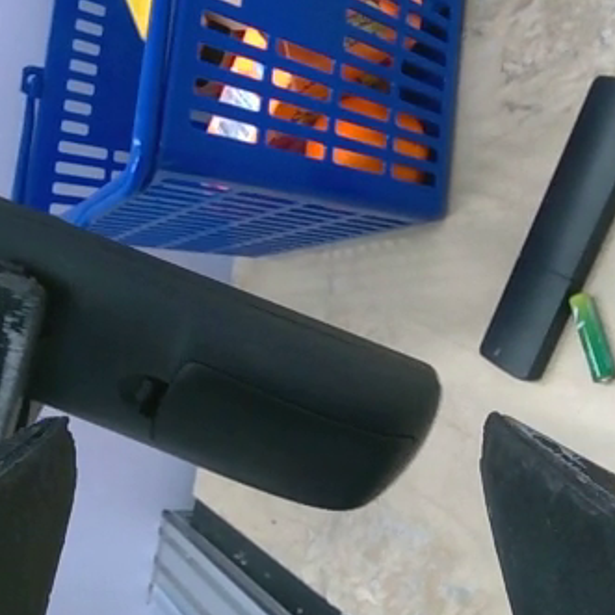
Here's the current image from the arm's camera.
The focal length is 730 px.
Measure how far the green battery is from the gripper's fingertips. [centimeters] Round it. Tell me briefly. -> That's about 24 centimetres.
How far are you from the blue basket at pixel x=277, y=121? Measure from the fingertips. [centimeters] Round it. Tell me briefly. -> I'd put it at 25 centimetres.
